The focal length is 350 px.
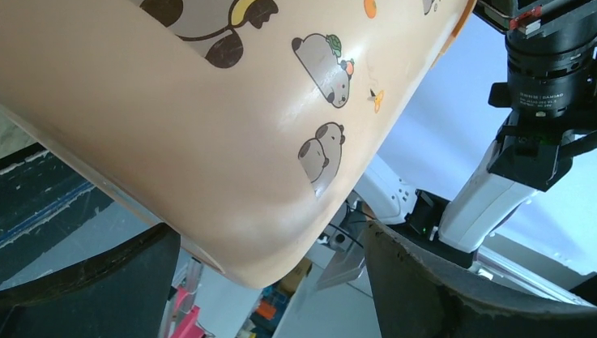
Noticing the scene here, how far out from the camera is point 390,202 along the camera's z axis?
0.522 metres

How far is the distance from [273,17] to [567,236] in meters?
0.993

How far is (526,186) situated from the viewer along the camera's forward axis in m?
0.373

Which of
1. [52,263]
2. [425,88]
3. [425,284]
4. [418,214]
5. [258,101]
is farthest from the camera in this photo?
[425,88]

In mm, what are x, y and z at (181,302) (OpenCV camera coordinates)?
(-305, 346, 889)

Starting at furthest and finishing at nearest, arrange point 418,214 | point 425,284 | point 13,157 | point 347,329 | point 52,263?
point 347,329, point 418,214, point 52,263, point 13,157, point 425,284

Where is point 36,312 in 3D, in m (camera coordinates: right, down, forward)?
(-0.047, 0.026, 0.061)

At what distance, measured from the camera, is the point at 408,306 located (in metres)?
0.094

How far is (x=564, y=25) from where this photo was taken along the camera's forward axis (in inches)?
9.01

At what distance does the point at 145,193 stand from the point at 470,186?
0.410m

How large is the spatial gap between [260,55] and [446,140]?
2.454ft

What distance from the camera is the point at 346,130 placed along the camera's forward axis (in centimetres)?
16.9

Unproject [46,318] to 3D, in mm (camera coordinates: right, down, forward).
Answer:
(-48, 28, 64)

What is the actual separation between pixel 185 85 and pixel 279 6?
48mm

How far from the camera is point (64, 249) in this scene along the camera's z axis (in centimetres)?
33.6

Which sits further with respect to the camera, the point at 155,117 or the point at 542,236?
the point at 542,236

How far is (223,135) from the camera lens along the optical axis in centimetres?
12.5

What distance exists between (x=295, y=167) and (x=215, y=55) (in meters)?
0.056

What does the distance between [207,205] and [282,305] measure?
338.6cm

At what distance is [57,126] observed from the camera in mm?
110

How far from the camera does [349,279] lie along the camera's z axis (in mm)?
776

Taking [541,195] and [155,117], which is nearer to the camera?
[155,117]

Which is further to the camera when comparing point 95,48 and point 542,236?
point 542,236
